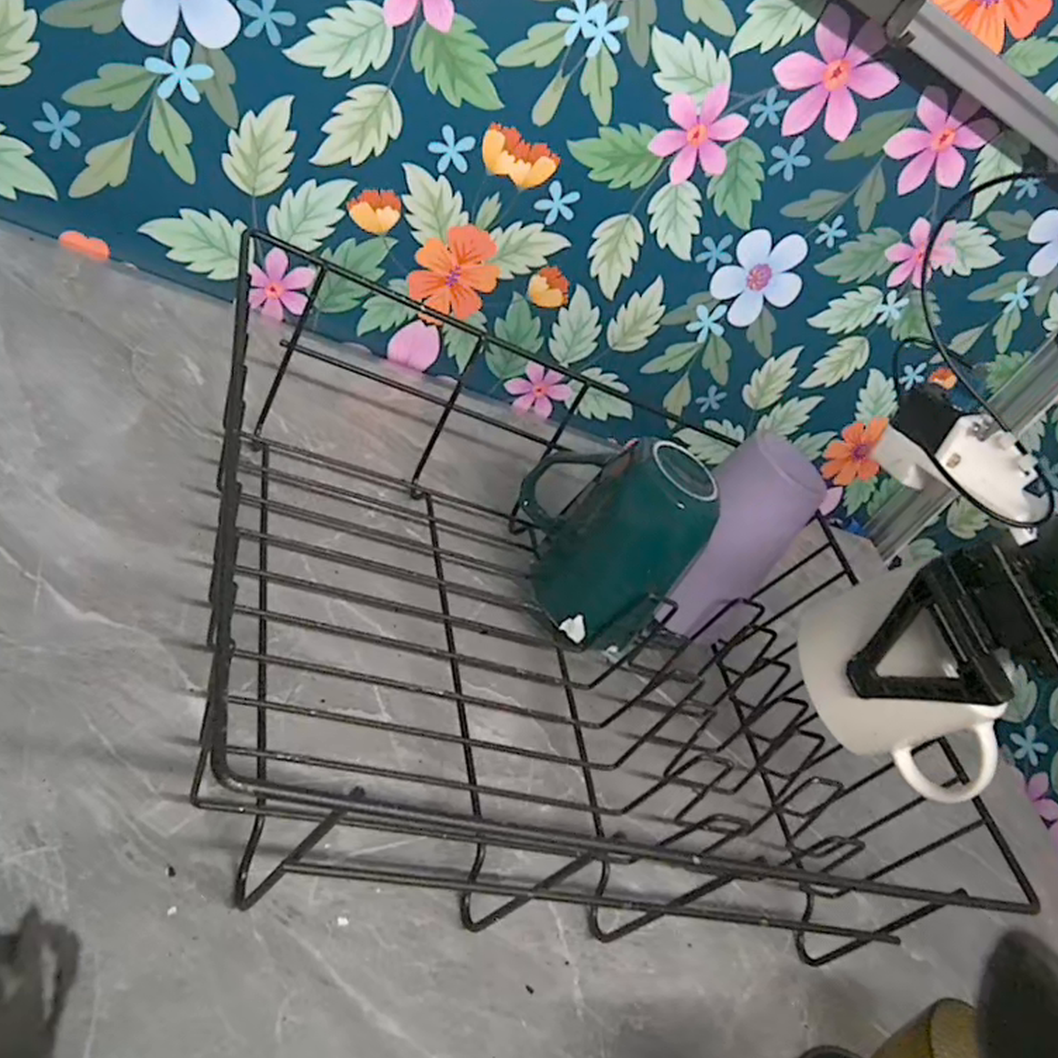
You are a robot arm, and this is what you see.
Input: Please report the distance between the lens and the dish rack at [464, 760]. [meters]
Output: about 0.511 m
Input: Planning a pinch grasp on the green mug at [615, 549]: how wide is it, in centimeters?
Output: about 10.8 cm
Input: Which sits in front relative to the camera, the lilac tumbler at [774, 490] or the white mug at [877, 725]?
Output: the white mug
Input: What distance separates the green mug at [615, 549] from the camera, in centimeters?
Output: about 55.6 cm
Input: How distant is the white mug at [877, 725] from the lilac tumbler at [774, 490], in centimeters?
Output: about 15.7 cm
